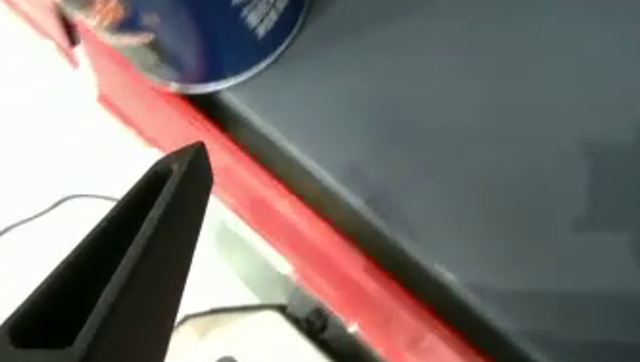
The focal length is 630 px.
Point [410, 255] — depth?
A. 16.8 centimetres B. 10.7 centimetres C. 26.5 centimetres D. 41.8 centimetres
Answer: A
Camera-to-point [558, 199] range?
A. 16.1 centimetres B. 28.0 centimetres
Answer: A
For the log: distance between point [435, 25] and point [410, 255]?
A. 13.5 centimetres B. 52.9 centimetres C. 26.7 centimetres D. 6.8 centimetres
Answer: D
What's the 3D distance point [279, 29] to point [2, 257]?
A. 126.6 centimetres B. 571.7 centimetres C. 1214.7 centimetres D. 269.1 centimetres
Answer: A
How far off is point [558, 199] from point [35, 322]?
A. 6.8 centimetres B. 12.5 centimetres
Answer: B
